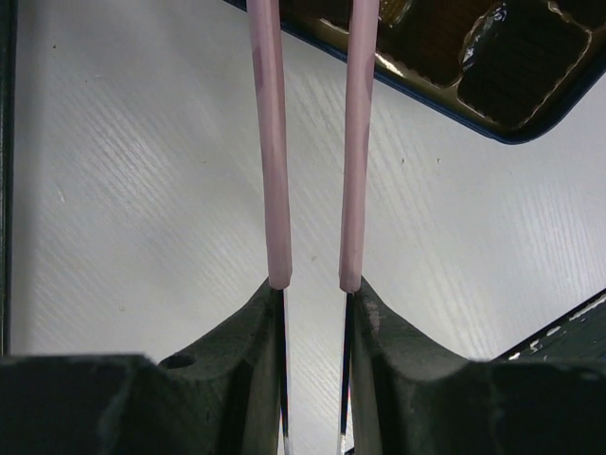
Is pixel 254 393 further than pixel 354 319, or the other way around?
pixel 354 319

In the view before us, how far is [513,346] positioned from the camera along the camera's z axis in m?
0.287

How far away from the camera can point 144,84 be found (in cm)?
17.5

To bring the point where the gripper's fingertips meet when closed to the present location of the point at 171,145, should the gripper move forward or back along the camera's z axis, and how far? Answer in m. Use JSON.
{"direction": "forward", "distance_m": 0.037}

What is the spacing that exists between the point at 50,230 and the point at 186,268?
0.062 m

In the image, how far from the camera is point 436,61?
0.455 feet

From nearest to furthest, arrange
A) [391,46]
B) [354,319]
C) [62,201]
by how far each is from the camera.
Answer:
1. [354,319]
2. [391,46]
3. [62,201]

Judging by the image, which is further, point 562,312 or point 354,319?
point 562,312

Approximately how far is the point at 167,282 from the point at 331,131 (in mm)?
113

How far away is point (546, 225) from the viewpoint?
9.85 inches

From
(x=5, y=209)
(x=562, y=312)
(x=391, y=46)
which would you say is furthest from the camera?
(x=562, y=312)

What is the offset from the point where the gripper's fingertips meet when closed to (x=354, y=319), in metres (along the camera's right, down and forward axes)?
(0.009, 0.005, -0.043)

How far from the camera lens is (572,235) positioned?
0.846 ft

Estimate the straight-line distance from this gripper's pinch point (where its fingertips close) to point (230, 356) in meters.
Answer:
0.075

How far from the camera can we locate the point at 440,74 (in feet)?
0.459

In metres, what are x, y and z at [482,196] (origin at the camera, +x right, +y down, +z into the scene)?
(0.104, -0.018, 0.232)

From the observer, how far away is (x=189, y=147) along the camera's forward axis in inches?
7.42

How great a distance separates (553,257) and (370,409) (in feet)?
0.787

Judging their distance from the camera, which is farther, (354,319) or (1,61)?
(1,61)

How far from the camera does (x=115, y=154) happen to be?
0.602 feet

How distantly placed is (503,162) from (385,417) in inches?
8.03

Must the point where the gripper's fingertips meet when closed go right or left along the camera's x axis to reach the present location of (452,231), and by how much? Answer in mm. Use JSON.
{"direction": "right", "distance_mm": 83}

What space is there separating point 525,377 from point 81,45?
0.189 meters

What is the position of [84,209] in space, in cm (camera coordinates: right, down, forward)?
(-9.9, -0.8, 19.0)

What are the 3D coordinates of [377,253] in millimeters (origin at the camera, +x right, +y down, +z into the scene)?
(43, 15, 232)

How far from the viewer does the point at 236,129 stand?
190 millimetres

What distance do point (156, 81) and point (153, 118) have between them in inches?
0.61
